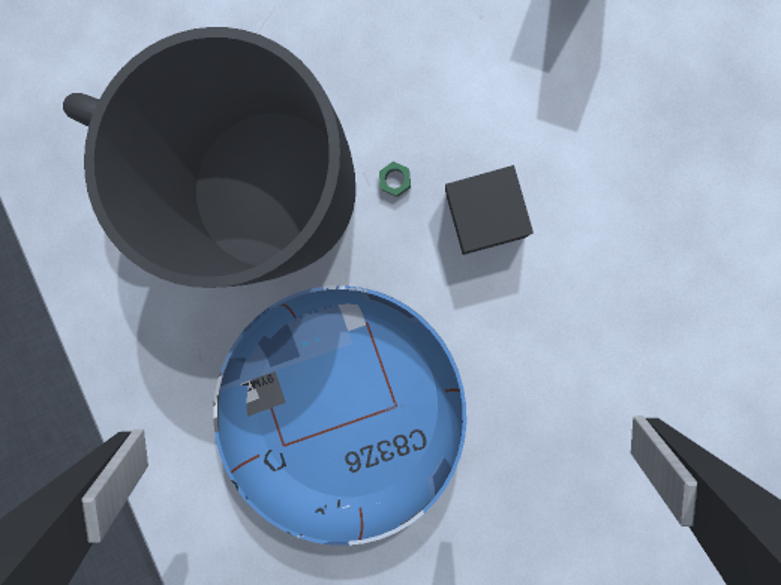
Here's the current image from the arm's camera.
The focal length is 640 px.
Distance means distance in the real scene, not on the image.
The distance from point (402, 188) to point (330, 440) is 0.111 m.
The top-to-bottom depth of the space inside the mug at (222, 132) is 0.073 m.
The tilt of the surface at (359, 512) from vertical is 40°.
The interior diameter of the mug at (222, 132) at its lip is 0.078 m.
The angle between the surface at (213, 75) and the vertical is 4°.
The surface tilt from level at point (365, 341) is 0°.
